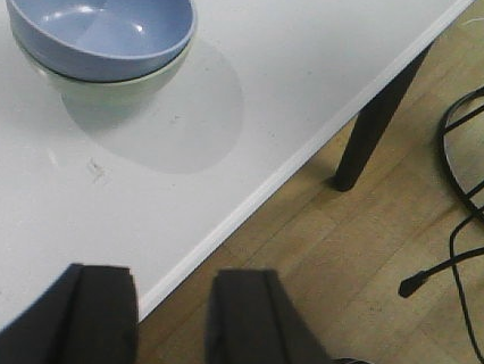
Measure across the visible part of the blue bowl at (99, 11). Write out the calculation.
Real size ≈ 13.2 cm
Edges: (8, 9), (194, 9)
Apparent size = 194 − 8 = 186 px
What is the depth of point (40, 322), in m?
0.089
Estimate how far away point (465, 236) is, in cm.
125.4
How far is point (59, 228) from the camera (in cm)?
37.8
